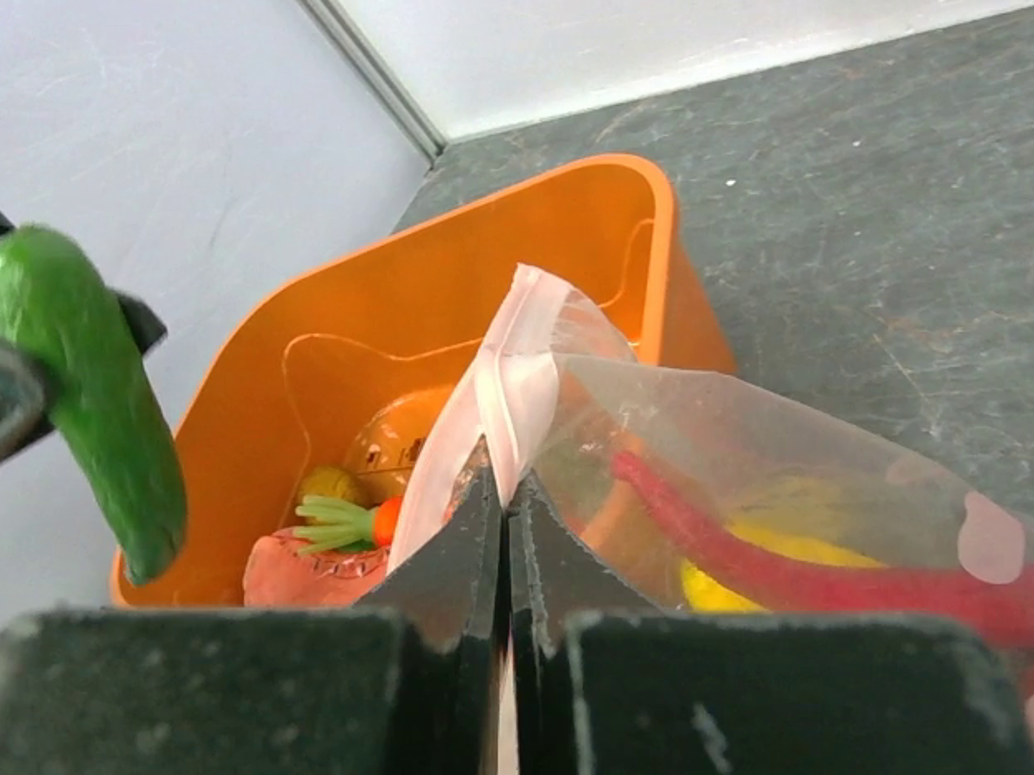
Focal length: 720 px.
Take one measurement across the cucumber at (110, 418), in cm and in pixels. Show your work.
Physical span ≈ 10.9 cm
Edges: (9, 232), (180, 545)
Apparent span = √((180 − 9)² + (545 − 232)²) = 357 px
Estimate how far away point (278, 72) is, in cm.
85.6
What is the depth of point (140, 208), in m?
0.761
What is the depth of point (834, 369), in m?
0.442
